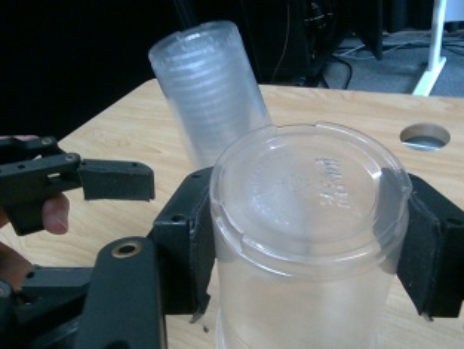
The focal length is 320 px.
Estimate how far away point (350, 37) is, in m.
2.14
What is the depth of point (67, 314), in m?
0.07
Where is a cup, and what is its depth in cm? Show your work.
Position in the image: (310, 187)
Edge pixels: (215, 239), (402, 239)
Span in pixels = 402 − 215 = 187 px
True span ≈ 4.7 cm
Depth = focal length × true span / span in pixels = 320 × 4.7 / 187 = 8.0 cm
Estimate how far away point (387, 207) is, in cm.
8.3
